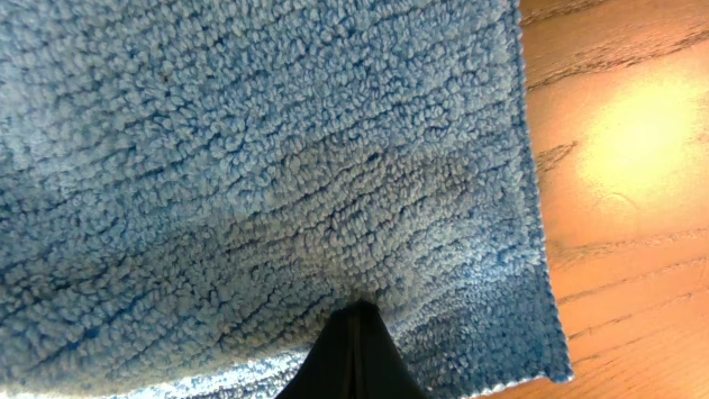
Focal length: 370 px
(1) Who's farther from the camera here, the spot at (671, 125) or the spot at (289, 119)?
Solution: the spot at (671, 125)
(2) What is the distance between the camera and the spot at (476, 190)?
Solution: 8.4 centimeters
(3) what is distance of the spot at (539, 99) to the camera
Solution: 8.7 centimeters
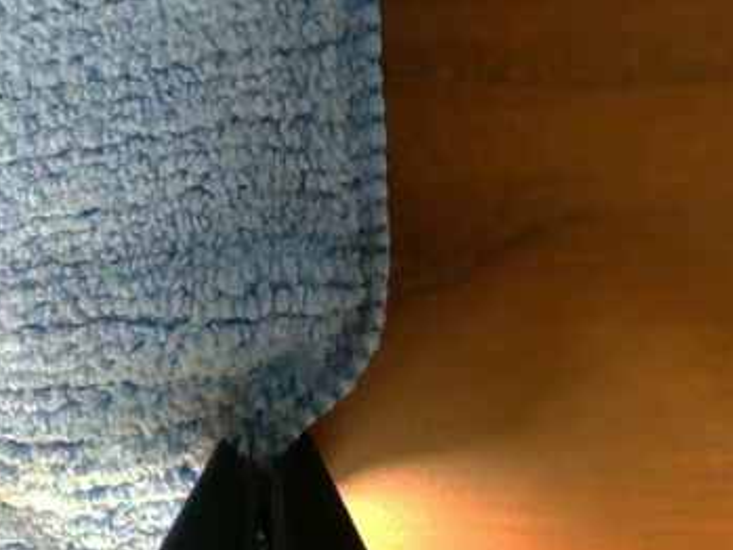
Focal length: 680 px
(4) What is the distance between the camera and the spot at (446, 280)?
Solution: 8.5 centimeters
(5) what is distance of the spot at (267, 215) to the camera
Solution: 7.9 centimeters
